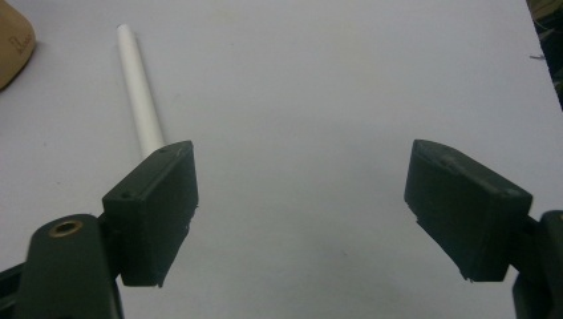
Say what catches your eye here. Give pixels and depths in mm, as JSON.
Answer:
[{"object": "white pen", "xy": [140, 93], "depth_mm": 186}]

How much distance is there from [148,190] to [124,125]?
127 mm

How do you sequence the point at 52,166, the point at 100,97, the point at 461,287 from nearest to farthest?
1. the point at 461,287
2. the point at 52,166
3. the point at 100,97

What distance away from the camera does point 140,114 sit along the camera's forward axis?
17.6 centimetres

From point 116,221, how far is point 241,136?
10.9cm

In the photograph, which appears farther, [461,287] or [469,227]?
[461,287]

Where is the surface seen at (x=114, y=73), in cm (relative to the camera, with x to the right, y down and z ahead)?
(-11.5, -5.9, 19.9)

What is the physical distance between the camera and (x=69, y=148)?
6.50 inches

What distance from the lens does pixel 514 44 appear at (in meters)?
0.216

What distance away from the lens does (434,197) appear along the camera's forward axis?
84 millimetres

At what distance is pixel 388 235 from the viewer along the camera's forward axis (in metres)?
0.139

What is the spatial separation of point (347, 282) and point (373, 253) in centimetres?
1.9

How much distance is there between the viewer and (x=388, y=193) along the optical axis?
152 mm

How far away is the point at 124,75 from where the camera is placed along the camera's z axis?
197mm

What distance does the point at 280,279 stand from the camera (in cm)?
12.9

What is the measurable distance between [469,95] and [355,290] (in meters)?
0.149

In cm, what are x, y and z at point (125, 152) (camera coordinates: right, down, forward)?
(-8.9, -0.4, 16.4)

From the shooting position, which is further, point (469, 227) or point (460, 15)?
point (460, 15)
